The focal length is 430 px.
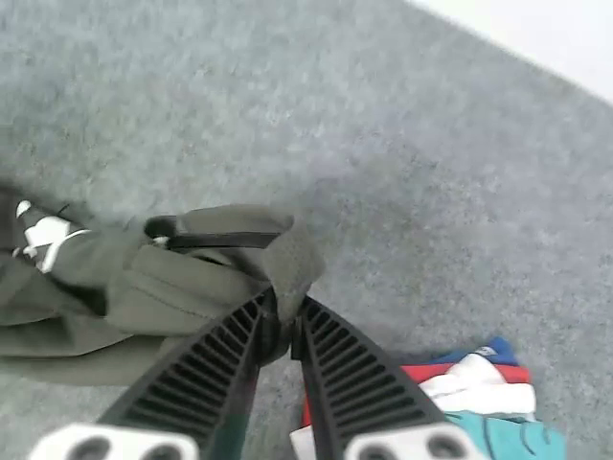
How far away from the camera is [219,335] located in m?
0.11

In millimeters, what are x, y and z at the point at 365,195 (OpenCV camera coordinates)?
(41, -29, 359)

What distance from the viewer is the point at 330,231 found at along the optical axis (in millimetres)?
345

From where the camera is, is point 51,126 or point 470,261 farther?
point 470,261

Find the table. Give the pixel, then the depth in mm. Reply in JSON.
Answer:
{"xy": [431, 172], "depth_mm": 381}

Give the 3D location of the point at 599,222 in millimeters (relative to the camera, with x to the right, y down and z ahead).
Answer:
(281, -8, 429)

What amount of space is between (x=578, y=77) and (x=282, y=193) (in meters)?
0.33

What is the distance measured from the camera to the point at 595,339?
0.41 m

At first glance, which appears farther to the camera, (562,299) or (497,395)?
(562,299)

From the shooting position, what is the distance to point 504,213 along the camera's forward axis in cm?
39.8

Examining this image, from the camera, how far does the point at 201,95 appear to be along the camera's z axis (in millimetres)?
332

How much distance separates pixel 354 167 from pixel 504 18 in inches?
7.97

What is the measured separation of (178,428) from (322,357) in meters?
0.04

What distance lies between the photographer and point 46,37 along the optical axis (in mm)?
306

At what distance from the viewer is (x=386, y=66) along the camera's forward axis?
0.39m

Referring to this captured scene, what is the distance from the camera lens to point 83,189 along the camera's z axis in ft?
0.98

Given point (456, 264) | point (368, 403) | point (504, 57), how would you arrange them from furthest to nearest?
point (504, 57)
point (456, 264)
point (368, 403)

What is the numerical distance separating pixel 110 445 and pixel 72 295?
19.8cm
